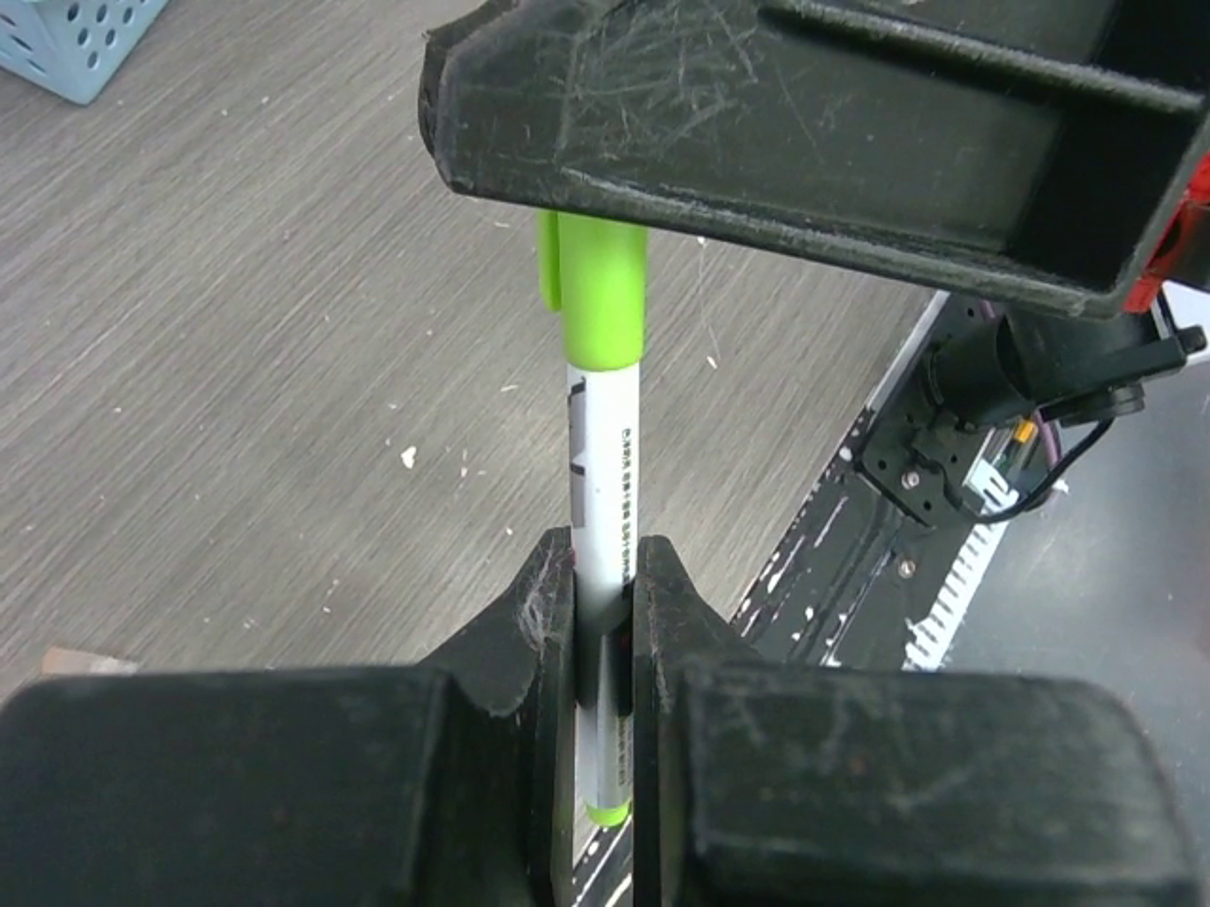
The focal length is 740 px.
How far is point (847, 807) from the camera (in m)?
0.031
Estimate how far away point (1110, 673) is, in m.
0.493
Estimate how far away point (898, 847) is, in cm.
3.0
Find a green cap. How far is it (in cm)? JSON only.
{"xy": [590, 256], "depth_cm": 9.1}
